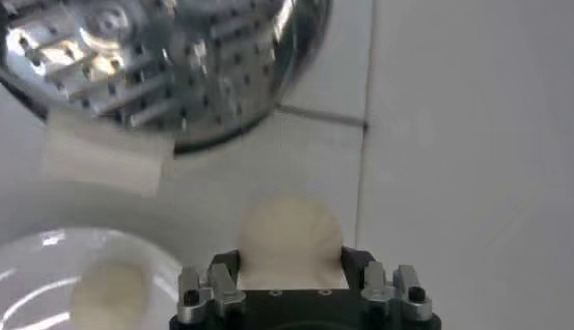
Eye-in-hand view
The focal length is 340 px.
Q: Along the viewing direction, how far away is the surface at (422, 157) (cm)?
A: Its depth is about 57.2 centimeters.
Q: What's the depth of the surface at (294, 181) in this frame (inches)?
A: The surface at (294, 181) sits about 19.4 inches away.
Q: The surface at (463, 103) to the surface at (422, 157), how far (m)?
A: That's roughly 0.147 meters.
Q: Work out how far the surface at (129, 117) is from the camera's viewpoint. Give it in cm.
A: Roughly 29.7 centimeters.
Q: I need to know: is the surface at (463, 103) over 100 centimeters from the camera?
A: no
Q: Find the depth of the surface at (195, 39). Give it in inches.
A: Approximately 13.1 inches.
